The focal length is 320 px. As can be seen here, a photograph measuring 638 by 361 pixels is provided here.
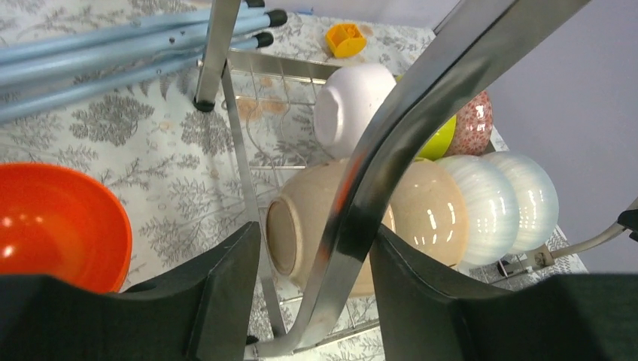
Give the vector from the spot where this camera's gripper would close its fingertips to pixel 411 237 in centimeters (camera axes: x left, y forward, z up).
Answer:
(-7.2, 9.9, -2.2)

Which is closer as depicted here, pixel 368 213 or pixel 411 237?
pixel 368 213

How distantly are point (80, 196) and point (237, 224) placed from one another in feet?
0.451

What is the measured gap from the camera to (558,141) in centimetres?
61.6

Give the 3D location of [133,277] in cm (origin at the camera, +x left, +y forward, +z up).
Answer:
(15.4, 26.3, -7.7)

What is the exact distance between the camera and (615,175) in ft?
1.840

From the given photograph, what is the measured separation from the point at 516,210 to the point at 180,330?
302 millimetres

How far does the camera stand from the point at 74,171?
20.9 cm

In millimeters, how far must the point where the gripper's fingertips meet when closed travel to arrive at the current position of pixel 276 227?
96

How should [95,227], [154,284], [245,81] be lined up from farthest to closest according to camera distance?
[245,81], [95,227], [154,284]

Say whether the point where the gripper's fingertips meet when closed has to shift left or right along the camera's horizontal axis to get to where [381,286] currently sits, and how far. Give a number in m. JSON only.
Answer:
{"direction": "right", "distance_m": 0.025}

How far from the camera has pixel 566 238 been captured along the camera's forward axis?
574 millimetres

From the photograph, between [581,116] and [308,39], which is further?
[581,116]

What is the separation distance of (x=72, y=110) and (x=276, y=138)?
202 millimetres

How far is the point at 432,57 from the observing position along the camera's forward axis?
8.1 centimetres

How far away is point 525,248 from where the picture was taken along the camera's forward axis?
0.324m

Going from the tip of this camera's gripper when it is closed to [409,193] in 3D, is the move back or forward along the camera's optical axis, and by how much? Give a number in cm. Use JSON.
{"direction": "forward", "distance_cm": 10.4}

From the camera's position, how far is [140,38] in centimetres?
30.1

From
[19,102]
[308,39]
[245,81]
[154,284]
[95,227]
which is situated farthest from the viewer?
[308,39]

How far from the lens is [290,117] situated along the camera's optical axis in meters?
0.417

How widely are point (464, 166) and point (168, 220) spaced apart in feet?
0.908

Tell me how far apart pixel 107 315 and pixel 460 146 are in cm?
36.2

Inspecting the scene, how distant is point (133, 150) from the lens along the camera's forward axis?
310 millimetres

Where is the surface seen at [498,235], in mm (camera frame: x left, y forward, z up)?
(-157, 283, -46)

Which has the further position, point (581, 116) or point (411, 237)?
point (581, 116)

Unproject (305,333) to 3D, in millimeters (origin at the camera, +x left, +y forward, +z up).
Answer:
(7, 156, -72)
